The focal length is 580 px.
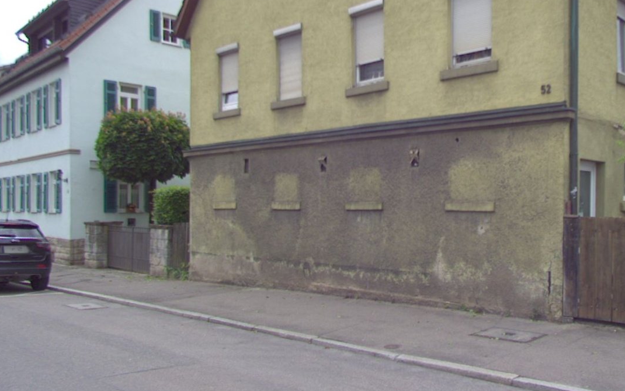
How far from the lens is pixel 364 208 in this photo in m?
10.3

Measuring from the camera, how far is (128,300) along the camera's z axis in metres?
12.1

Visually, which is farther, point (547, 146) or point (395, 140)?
point (395, 140)

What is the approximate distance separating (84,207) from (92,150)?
220cm

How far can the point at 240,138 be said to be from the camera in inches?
520

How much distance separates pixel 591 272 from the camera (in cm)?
730

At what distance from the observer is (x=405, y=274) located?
960cm

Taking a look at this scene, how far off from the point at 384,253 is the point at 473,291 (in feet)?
6.19

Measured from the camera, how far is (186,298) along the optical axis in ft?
38.8

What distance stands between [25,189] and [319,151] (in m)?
17.3

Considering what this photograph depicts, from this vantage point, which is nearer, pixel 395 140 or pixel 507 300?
pixel 507 300

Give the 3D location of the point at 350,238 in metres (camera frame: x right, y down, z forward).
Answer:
(0.71, 0.76, 10.63)

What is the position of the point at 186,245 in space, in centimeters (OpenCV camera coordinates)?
(-312, 123, 1521)

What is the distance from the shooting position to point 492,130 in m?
8.47

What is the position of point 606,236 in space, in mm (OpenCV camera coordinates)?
(3810, 515, 7141)

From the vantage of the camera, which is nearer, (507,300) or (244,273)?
(507,300)

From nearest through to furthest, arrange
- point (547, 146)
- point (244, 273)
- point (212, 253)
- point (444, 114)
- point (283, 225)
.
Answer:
point (547, 146)
point (444, 114)
point (283, 225)
point (244, 273)
point (212, 253)

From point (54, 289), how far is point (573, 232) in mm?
11816

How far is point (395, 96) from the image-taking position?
9.89m

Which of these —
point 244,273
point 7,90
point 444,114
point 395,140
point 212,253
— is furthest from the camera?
point 7,90

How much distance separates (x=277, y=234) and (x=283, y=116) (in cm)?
235

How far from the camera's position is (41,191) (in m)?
22.7

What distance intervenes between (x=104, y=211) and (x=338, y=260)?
1273 centimetres
